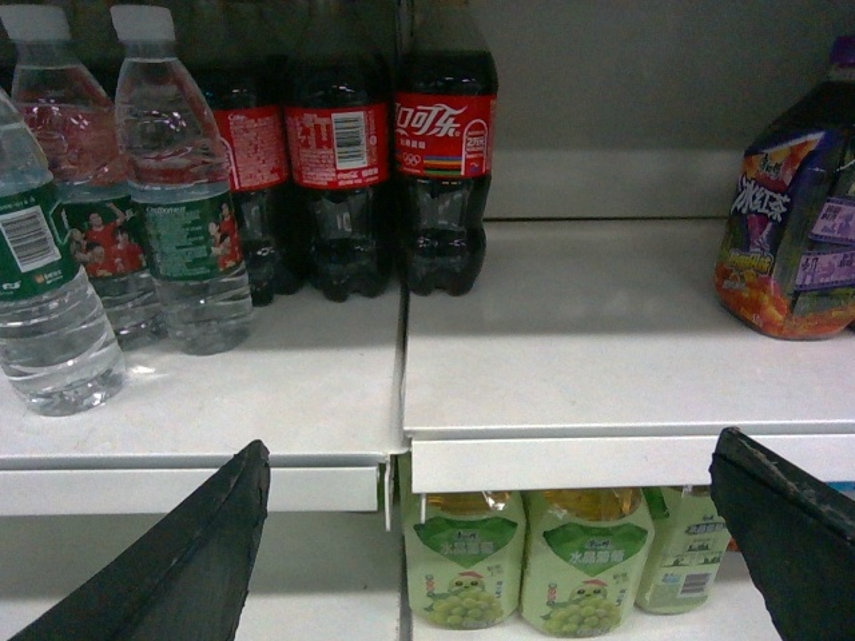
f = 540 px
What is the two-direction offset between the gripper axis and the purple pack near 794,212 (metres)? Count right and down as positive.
[0.223, 0.037]
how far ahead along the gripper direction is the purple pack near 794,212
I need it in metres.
0.272
